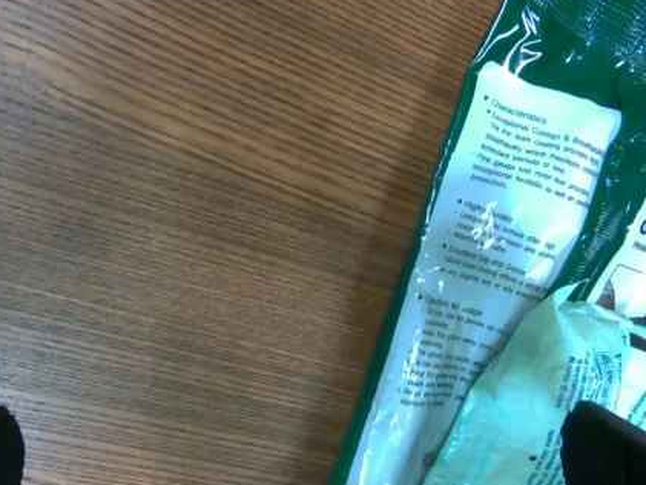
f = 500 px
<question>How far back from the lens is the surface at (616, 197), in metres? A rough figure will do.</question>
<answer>Looks like 0.17m.</answer>
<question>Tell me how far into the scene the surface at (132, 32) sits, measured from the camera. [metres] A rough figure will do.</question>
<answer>That's 0.15m.</answer>
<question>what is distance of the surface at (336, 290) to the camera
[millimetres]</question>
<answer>Maybe 174mm.</answer>
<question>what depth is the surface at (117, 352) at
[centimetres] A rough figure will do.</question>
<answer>Close to 16cm.</answer>
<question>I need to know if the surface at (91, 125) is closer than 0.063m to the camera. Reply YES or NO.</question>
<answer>NO.</answer>
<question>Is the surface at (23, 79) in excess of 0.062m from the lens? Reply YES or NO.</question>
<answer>YES.</answer>
